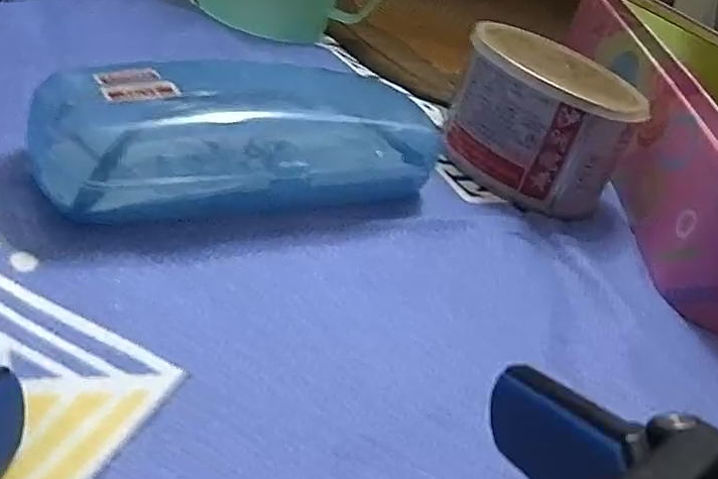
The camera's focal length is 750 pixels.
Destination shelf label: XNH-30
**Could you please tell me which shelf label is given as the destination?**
The destination shelf label is XNH-30.

**Give me the depth of the blue plastic case at (230, 143).**
~22.2cm

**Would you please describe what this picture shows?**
A translucent blue plastic case and a round lidded container sit on a patterned blue-purple cloth, with a pink box to the right, part of a green cup at the top, and dark gripper fingers at the lower edges.

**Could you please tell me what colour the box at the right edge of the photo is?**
The box at the right edge is pink.

**I'd like to know the width of the blue plastic case at (230, 143).**
~5.0cm

